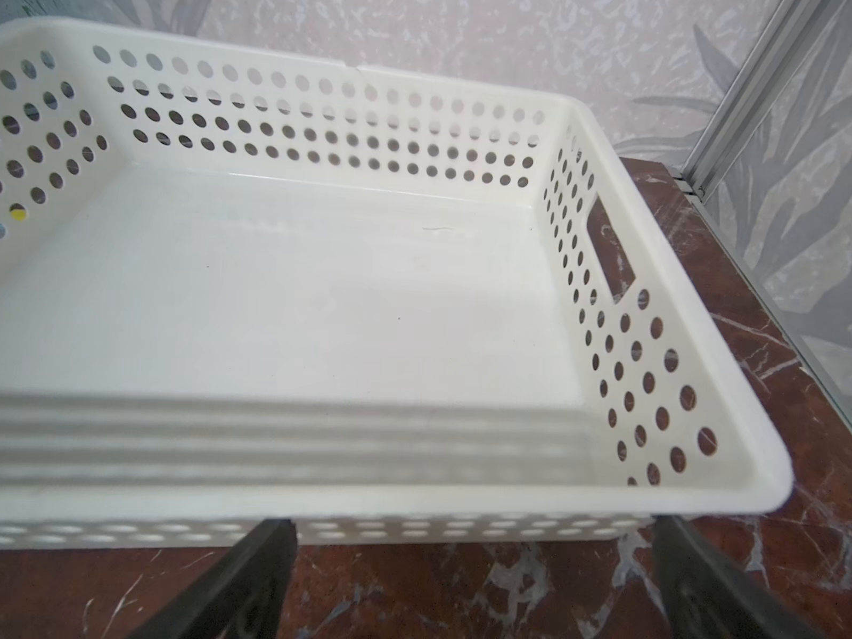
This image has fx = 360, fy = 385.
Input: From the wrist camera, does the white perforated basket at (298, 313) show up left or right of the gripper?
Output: Left
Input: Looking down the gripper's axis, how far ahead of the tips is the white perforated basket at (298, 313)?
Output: 0.119 m
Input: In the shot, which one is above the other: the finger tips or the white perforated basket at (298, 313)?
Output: The white perforated basket at (298, 313)
